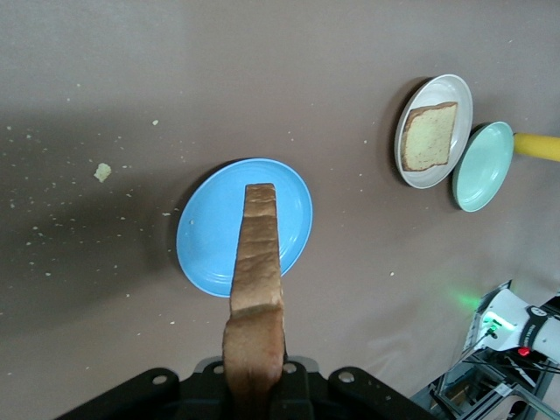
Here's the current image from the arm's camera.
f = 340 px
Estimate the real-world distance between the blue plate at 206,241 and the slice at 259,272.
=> About 31.6 cm.
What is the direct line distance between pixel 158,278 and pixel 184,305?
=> The distance is about 6.0 cm.
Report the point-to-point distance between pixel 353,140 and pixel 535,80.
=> That's roughly 53.8 cm.
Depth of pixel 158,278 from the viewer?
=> 42.8 cm from the camera.
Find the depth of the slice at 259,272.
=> That's 13.6 cm.
